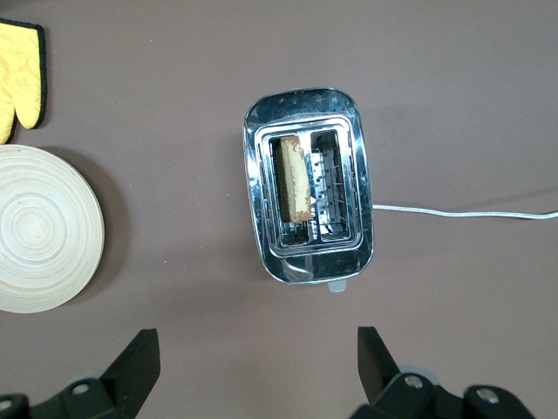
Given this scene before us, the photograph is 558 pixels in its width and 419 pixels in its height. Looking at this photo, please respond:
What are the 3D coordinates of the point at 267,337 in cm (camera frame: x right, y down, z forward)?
(-2.6, 23.9, 63.7)

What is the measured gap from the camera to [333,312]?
62.7 cm

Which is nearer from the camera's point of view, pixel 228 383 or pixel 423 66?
pixel 423 66

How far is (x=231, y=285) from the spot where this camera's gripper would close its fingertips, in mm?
481

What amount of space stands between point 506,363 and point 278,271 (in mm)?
502

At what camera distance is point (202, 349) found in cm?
64.5

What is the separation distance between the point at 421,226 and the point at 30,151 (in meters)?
0.705

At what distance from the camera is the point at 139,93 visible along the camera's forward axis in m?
0.607

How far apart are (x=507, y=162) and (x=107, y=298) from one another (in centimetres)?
77.8

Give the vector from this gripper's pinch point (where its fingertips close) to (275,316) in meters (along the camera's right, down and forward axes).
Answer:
(0.000, 0.138, 0.469)

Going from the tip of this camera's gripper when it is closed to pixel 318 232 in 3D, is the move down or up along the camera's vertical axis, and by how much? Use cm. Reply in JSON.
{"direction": "up", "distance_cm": 3.2}

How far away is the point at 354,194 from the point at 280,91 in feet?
0.879

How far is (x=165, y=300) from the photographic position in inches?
25.18

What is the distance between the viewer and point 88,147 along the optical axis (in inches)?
24.43

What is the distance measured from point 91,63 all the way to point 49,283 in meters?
0.412

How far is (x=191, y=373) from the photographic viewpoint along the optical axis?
2.133 feet

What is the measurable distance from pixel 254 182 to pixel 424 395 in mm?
353

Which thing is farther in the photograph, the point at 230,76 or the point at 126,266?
the point at 126,266

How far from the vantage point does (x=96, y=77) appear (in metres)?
0.608

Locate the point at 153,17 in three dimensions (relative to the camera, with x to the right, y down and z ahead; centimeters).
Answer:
(-22.8, -34.4, 59.4)

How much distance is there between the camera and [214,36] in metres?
0.593

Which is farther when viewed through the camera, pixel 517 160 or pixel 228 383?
pixel 228 383

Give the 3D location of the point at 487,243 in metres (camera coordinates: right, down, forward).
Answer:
(0.373, 0.060, 0.604)

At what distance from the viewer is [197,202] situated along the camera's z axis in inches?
24.42

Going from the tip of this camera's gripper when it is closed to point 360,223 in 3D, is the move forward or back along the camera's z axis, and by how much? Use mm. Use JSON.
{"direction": "forward", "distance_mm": 269}
